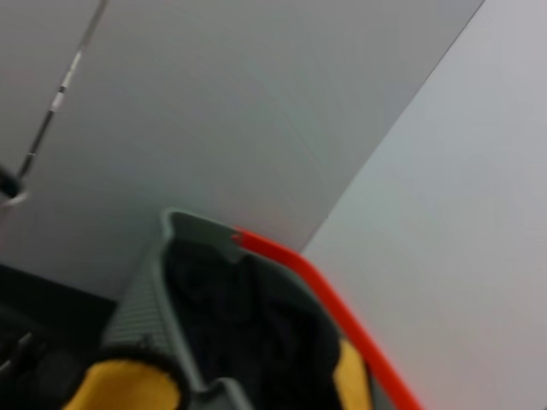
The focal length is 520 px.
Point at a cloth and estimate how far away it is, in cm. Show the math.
Pixel: (257, 330)
Edges: (182, 325), (332, 325)
Size in pixels = 332 - 182 = 150 px
Physical size ≈ 14.7 cm
Distance = focal length × physical size / size in pixels = 520 × 14.7 / 150 = 51.0 cm
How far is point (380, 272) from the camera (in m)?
0.69
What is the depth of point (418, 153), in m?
0.71
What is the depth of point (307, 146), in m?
0.73
